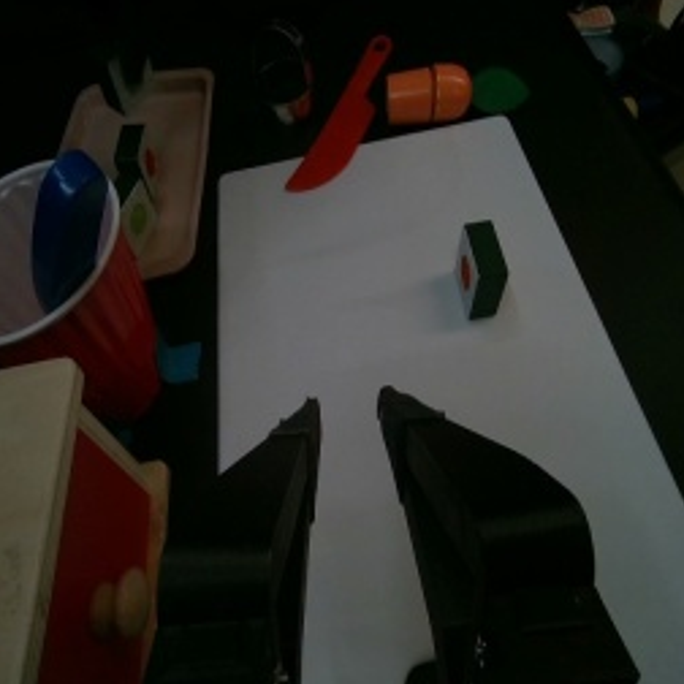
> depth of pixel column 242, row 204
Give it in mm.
approx. 356 millimetres
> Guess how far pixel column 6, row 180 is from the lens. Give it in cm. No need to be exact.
approx. 24 centimetres
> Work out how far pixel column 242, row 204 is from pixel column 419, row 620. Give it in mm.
approx. 271 millimetres
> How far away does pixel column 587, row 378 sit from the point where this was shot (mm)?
approx. 271 millimetres
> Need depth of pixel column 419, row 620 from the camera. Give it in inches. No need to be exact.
approx. 9 inches
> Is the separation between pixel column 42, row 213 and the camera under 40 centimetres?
yes
